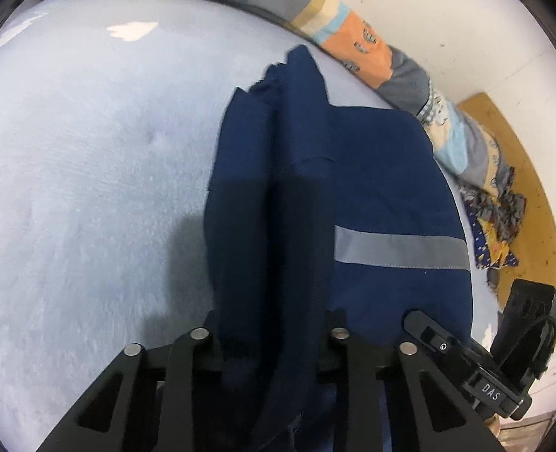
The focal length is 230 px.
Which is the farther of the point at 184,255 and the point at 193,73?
the point at 193,73

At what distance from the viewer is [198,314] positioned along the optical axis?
0.114 metres

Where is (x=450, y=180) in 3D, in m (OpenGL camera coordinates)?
(0.571, 0.154, -0.579)

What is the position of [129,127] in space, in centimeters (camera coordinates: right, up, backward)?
(-11.0, 7.5, -13.0)

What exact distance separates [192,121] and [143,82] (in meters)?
0.073

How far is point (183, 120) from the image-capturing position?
156 millimetres

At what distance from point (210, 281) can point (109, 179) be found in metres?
0.092

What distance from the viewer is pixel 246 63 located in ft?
0.768

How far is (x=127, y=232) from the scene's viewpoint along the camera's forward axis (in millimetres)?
109

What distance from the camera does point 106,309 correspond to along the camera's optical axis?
88 millimetres

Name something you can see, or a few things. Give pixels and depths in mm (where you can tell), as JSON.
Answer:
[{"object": "pale blue bedspread", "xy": [89, 187], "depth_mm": 103}, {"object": "navy garment", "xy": [382, 191]}]

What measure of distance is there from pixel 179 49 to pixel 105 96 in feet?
0.401

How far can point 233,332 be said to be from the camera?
0.283 ft

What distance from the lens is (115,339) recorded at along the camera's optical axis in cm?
8.5

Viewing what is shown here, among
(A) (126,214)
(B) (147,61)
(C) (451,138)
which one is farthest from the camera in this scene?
(C) (451,138)

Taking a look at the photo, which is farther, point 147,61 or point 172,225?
point 147,61

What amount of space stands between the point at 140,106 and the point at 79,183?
0.272 ft

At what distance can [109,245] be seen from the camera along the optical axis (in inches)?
3.98
